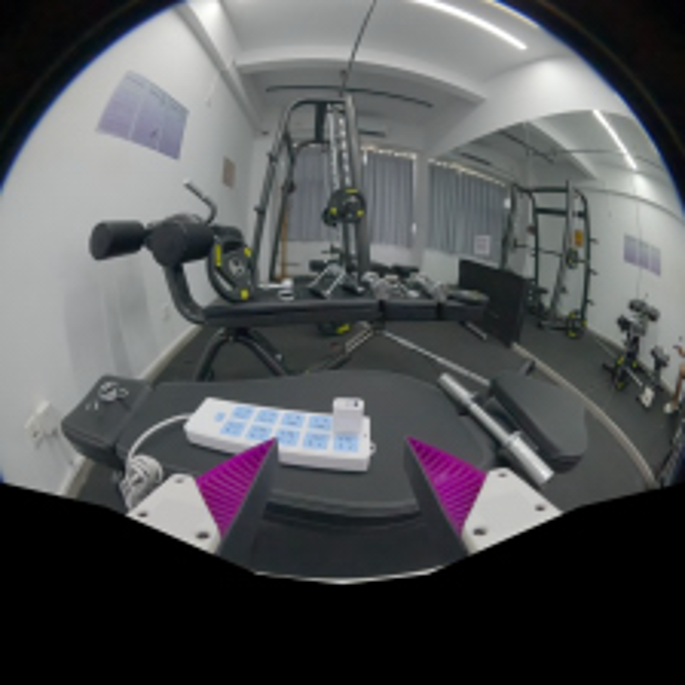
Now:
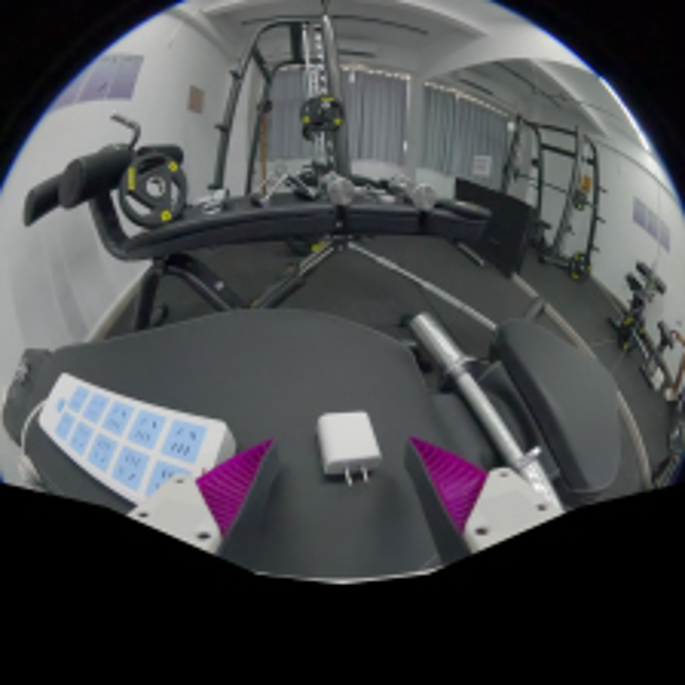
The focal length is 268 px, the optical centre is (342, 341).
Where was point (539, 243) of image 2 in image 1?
[538, 308]
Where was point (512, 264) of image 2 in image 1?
[511, 334]
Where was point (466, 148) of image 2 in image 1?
[467, 225]
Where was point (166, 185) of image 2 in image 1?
[244, 268]
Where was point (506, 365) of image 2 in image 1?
[498, 397]
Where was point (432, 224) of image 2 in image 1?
[446, 312]
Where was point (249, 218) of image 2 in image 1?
[317, 307]
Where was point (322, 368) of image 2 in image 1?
[400, 398]
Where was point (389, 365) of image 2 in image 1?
[433, 397]
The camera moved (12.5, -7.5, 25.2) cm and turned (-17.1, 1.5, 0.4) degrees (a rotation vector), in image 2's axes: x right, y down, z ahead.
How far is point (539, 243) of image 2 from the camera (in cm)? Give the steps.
Same point in image 1: (538, 308)
Lens distortion: too large to triangulate
Depth ~ 310.6 cm
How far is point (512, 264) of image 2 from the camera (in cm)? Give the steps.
Same point in image 1: (511, 334)
Lens distortion: too large to triangulate
Depth ~ 182.1 cm
